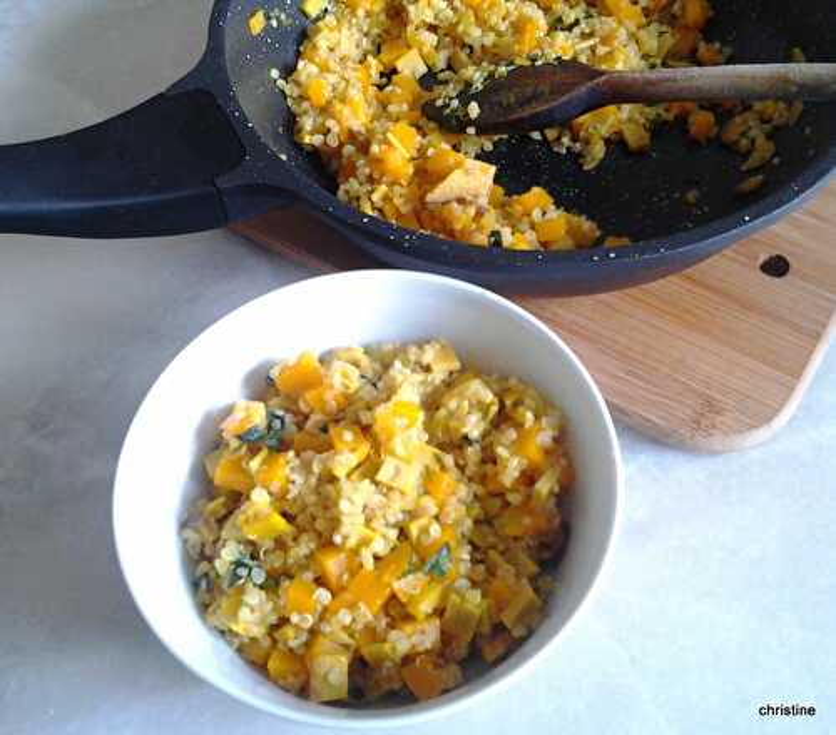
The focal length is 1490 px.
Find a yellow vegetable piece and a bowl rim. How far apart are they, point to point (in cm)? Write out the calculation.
Yellow vegetable piece: at (265, 525), depth ≈ 46.6 cm
Bowl rim: at (402, 710), depth ≈ 43.7 cm
Gap across the image ≈ 6.7 cm
Depth gap = 46.6 - 43.7 = 2.9 cm
Straight-line distance = sqrt(gap across the image^2 + depth gap^2) = sqrt(6.7^2 + 2.9^2) = 7.3 cm
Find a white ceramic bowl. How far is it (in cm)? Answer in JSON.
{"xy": [330, 326], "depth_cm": 51.0}
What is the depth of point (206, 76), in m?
0.539
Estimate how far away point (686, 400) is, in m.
0.541
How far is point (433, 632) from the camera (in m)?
0.457
